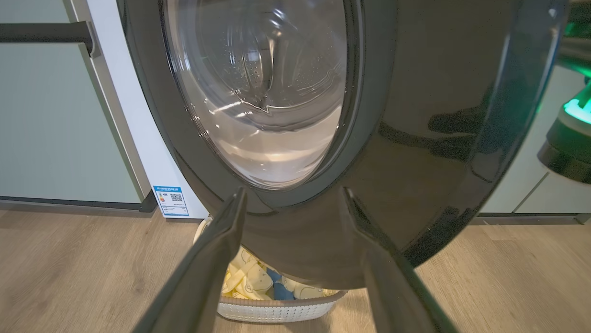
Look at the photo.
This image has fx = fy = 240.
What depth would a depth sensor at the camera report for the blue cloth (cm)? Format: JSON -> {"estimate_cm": 47.1}
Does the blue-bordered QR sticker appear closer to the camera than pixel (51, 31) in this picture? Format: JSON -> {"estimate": false}
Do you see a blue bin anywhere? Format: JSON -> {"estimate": false}
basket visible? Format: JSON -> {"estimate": true}
